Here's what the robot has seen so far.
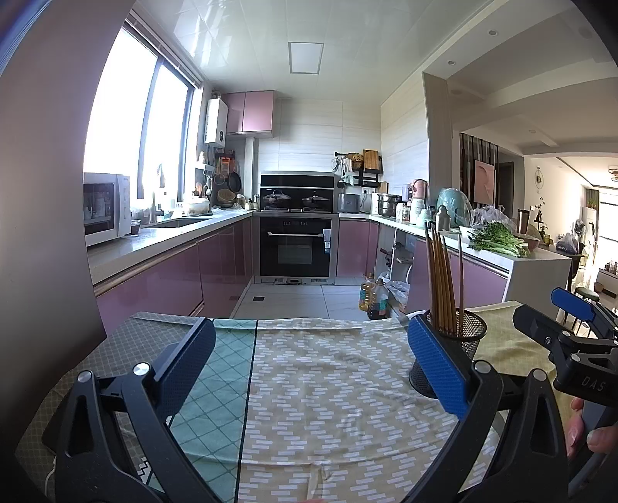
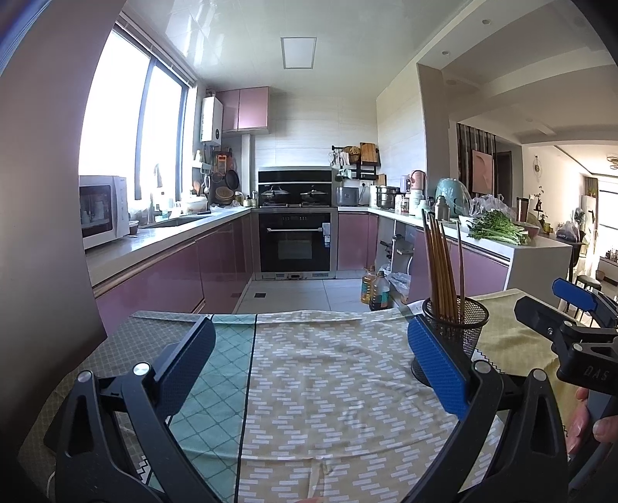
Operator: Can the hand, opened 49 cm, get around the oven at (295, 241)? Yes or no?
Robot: no
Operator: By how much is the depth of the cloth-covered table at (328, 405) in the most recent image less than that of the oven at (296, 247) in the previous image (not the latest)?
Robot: 230 cm
